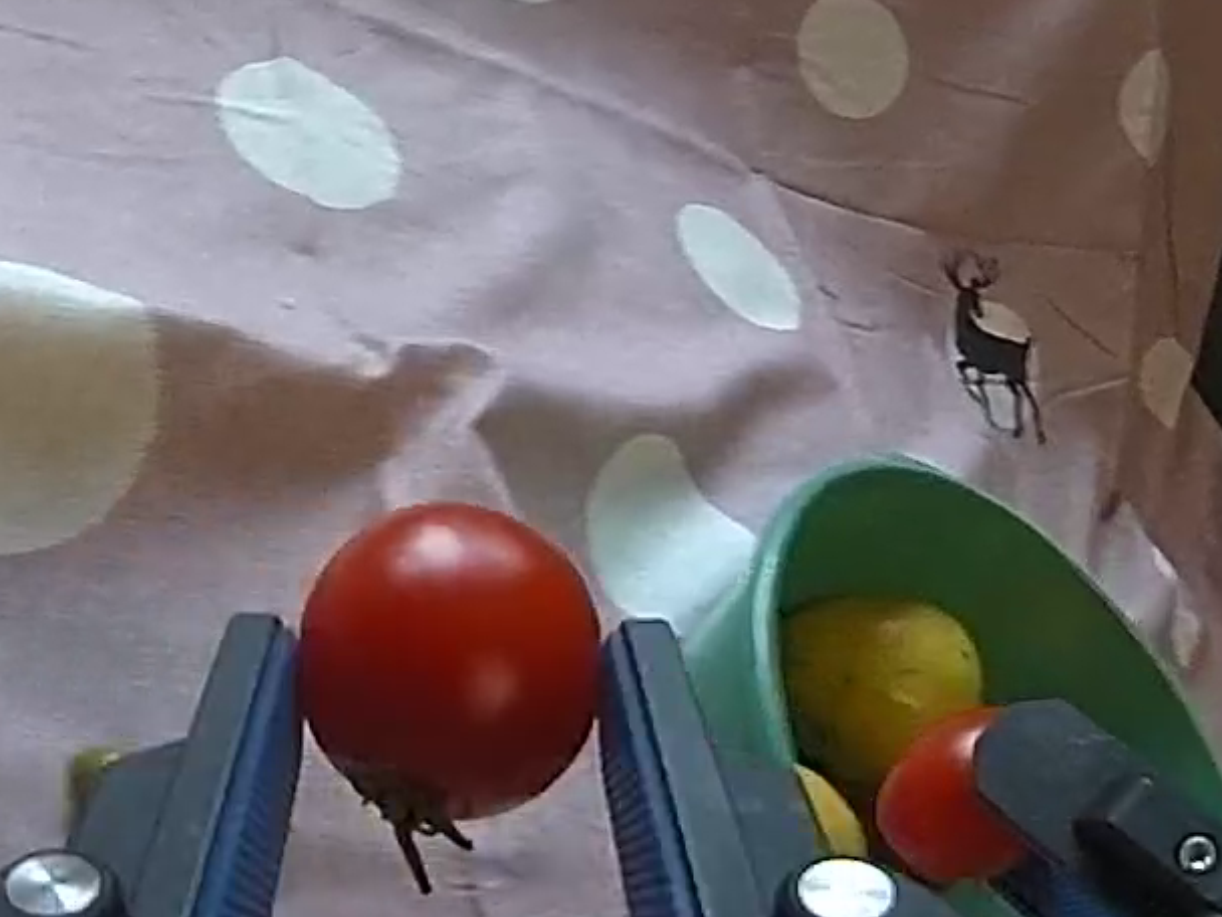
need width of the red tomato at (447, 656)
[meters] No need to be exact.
Side to side, the width of the red tomato at (447, 656) is about 0.03 m.
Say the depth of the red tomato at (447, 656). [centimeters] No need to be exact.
The distance between the lens and the red tomato at (447, 656) is 12 cm.
